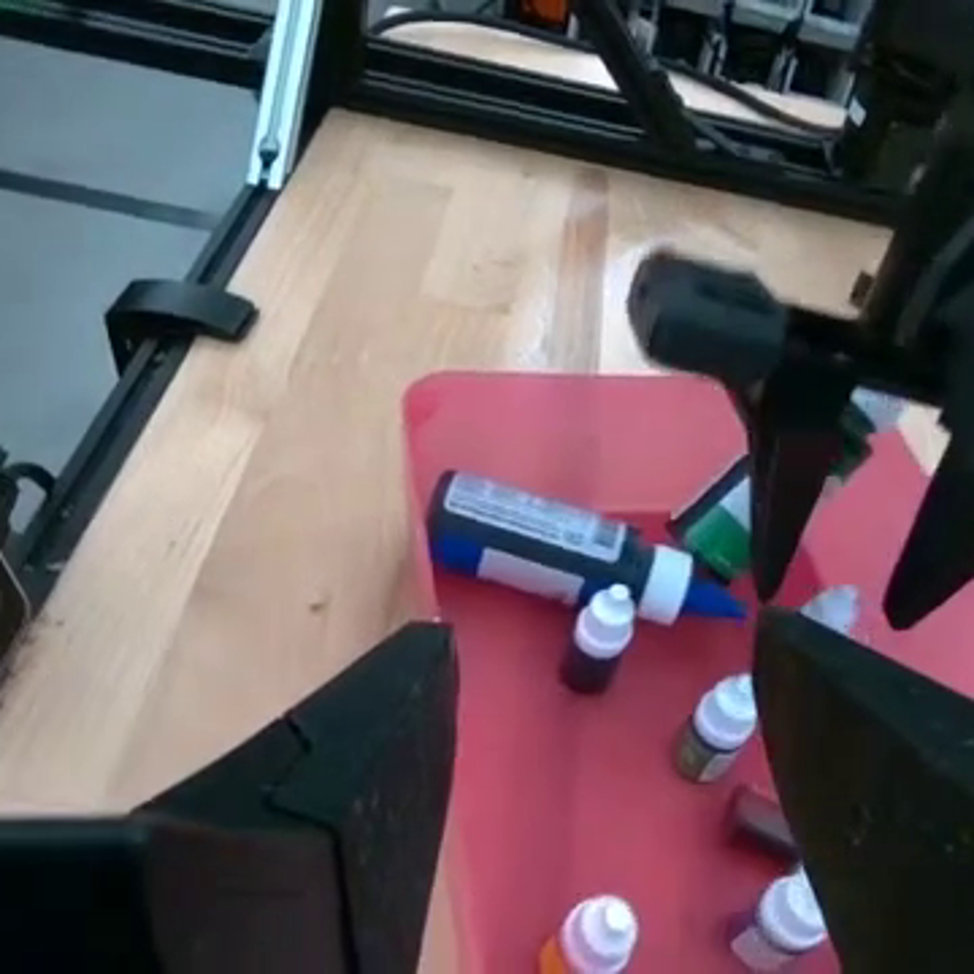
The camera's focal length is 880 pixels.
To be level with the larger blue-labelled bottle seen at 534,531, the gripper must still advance 18 centimetres.
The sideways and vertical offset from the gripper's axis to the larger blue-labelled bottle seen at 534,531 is 1 centimetre left and 6 centimetres down.
